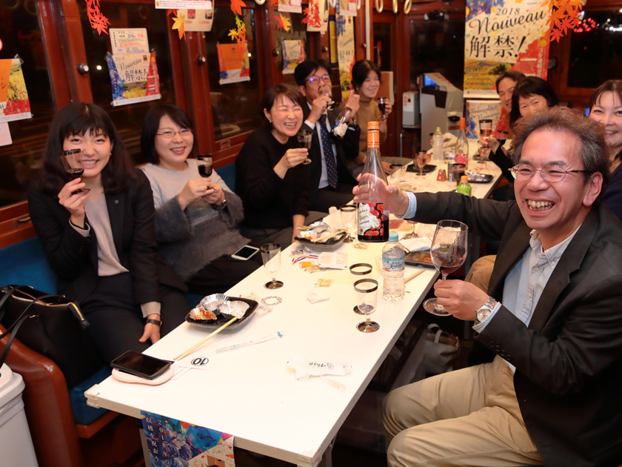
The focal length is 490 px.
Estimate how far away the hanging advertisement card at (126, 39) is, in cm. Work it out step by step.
Edges: (110, 40), (148, 40)
Actual size ≈ 22.0 cm
Apparent size = 148 − 110 = 38 px
Distance = focal length × actual size ÷ apparent size = 490 × 22.0 ÷ 38 = 283.7 cm
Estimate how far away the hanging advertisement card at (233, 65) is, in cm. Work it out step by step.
Edges: (233, 43), (233, 82)
Actual size ≈ 29.9 cm
Apparent size = 82 − 43 = 39 px
Distance = focal length × actual size ÷ apparent size = 490 × 29.9 ÷ 39 = 375.7 cm
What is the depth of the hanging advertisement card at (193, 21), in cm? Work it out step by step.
Edges: (178, 15), (213, 13)
Actual size ≈ 23.8 cm
Apparent size = √((213 − 178)² + (15 − 13)²) = 35 px
Distance = focal length × actual size ÷ apparent size = 490 × 23.8 ÷ 35 = 333.2 cm
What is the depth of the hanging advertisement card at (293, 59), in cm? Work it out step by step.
Edges: (292, 39), (292, 73)
Actual size ≈ 29.8 cm
Apparent size = 73 − 39 = 34 px
Distance = focal length × actual size ÷ apparent size = 490 × 29.8 ÷ 34 = 429.5 cm
